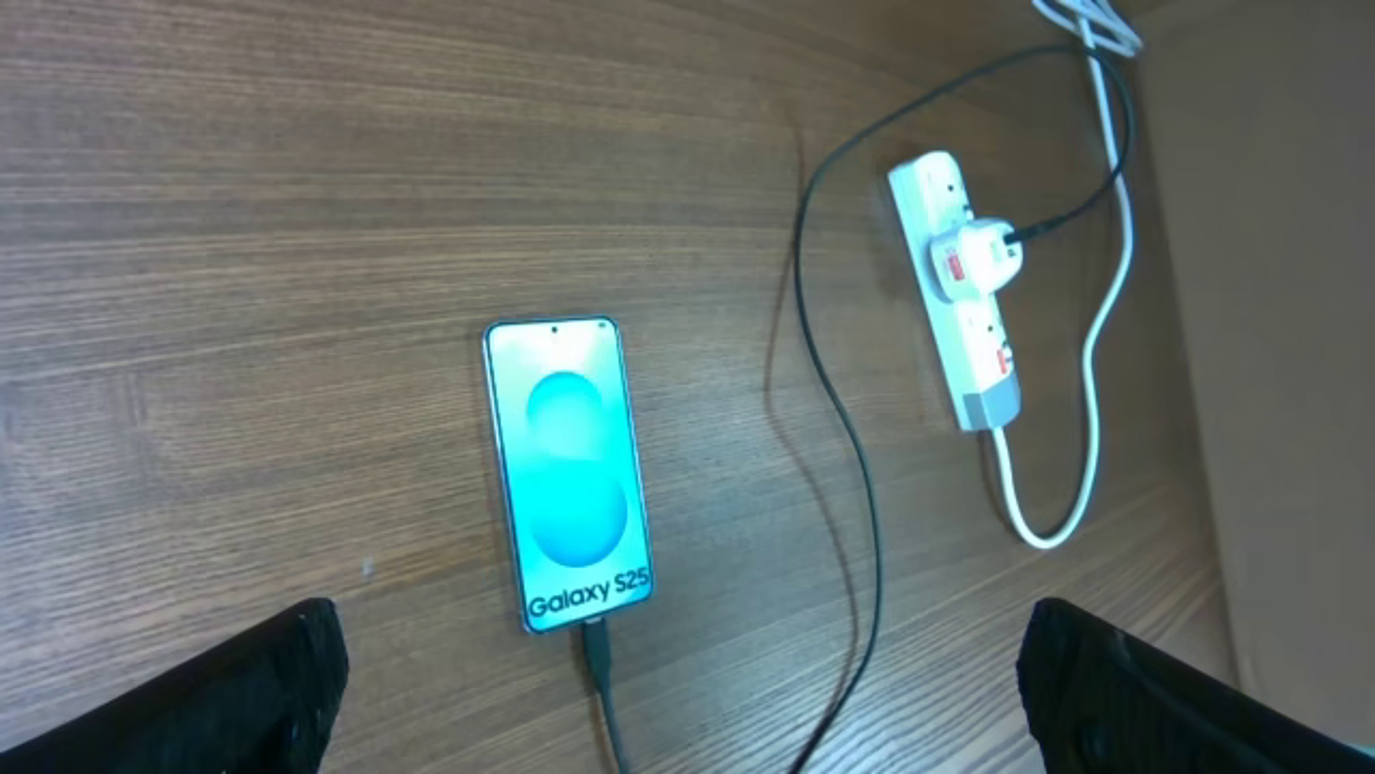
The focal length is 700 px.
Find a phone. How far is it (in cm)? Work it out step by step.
Location: (555, 362)
Opposite edges: (548, 322), (591, 615)
Size in pixels = √((591 − 548)² + (615 − 322)²) = 296 px
Physical size ≈ 14.2 cm
Distance from the camera = focal length × physical size / size in pixels = 700 × 14.2 / 296 = 33.6 cm
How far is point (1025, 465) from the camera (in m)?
0.566
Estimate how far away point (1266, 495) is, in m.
0.725
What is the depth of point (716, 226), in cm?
41.1
